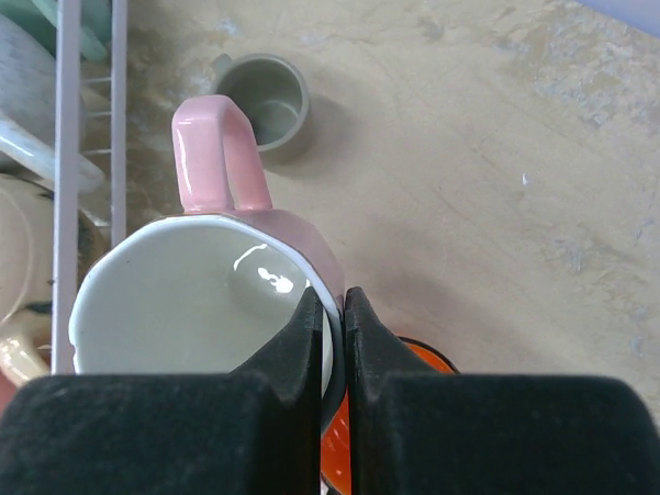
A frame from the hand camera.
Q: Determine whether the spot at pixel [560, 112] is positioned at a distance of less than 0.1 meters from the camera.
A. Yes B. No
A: B
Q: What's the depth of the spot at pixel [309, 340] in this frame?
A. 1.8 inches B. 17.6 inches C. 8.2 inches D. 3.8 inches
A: D
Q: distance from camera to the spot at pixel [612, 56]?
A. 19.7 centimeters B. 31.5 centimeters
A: B
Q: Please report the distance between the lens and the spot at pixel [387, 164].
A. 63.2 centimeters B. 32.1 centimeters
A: B
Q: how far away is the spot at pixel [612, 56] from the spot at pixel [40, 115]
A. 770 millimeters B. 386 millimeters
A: B
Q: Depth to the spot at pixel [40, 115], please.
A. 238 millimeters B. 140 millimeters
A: A
